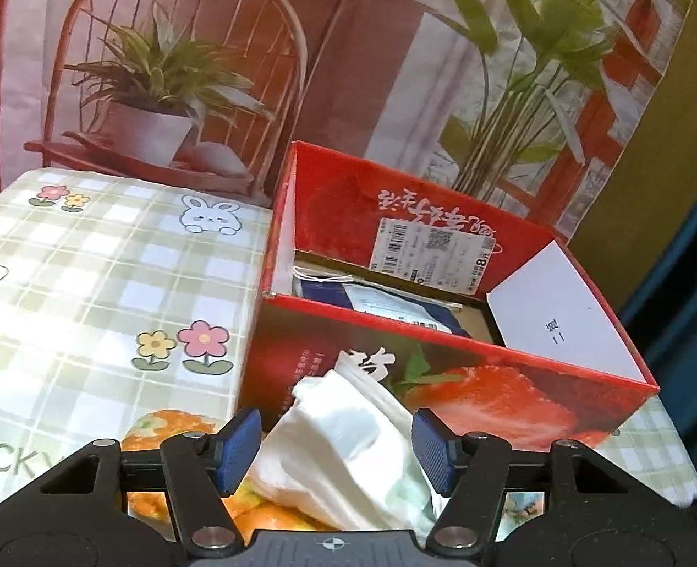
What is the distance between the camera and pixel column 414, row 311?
Approximately 397 millimetres.
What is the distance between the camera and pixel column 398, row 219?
Approximately 411 millimetres.
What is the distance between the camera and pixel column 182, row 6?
Approximately 444 millimetres.
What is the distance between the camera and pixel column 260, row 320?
Approximately 191 millimetres.
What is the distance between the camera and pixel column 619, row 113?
Approximately 517 millimetres.
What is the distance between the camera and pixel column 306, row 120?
Approximately 561 millimetres.
